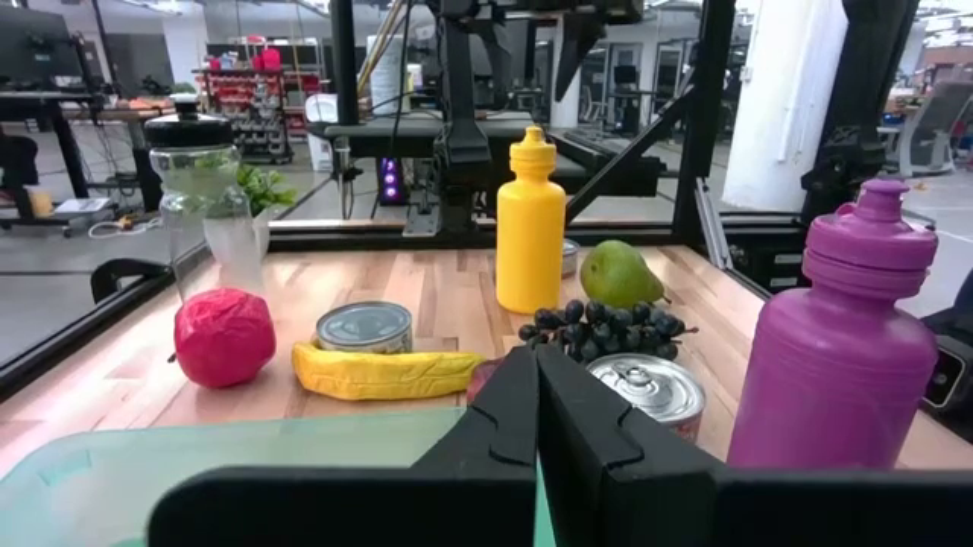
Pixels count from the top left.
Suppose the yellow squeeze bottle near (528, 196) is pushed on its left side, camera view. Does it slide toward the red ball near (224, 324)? No
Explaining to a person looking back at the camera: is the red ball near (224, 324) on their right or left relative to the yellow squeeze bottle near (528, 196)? Right
